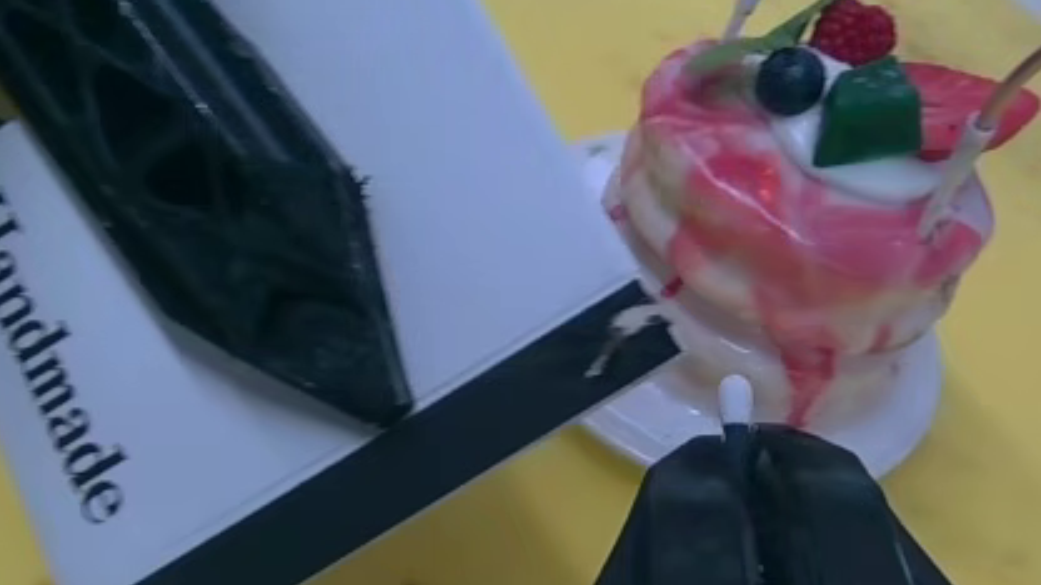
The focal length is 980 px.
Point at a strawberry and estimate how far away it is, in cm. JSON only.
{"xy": [852, 28], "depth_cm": 20.8}
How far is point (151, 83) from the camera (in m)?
0.114
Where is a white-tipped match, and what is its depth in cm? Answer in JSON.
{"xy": [736, 396], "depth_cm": 11.0}
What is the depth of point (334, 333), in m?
0.116
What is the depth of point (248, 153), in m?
0.113
